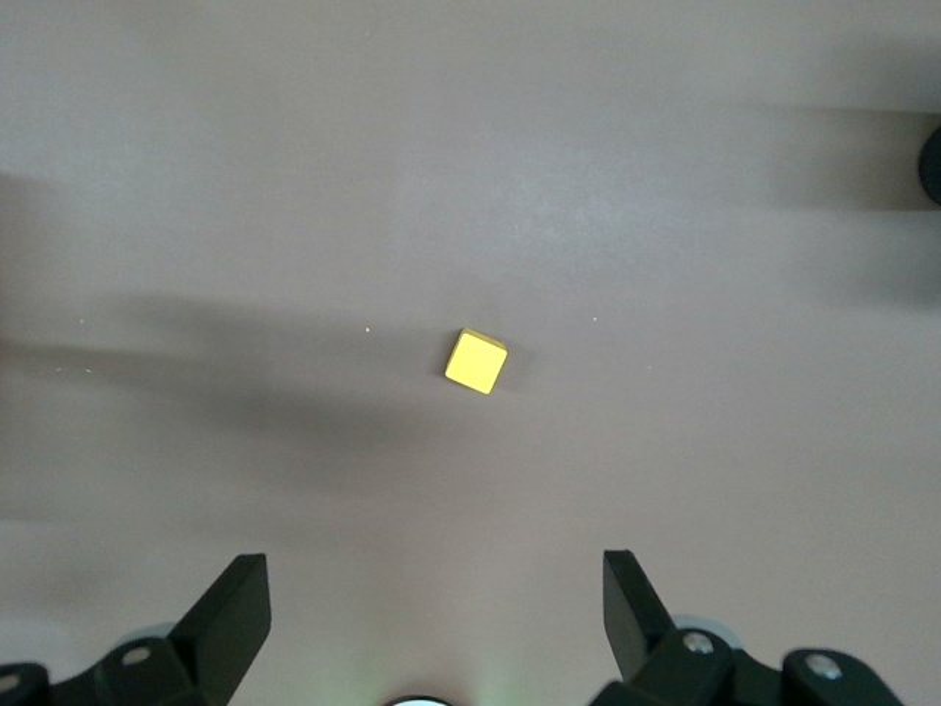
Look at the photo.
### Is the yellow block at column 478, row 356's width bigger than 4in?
No

